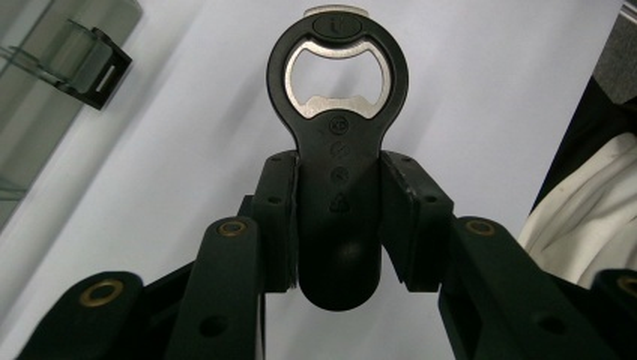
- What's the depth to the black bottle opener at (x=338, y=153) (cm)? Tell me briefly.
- The estimated depth of the black bottle opener at (x=338, y=153) from the camera is 9.2 centimeters.
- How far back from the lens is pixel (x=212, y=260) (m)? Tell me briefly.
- The estimated depth of pixel (x=212, y=260) from the camera is 0.061 meters.
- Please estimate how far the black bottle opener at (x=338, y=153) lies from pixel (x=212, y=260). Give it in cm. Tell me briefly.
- Measured point to point, the black bottle opener at (x=338, y=153) and pixel (x=212, y=260) are 4.6 centimeters apart.
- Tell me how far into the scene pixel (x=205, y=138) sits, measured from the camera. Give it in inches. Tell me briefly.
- The range from the camera to pixel (x=205, y=138) is 5.8 inches.
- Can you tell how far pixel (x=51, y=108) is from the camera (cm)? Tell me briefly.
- The range from the camera to pixel (x=51, y=108) is 12.5 centimeters.
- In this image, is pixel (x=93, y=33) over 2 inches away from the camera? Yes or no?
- yes
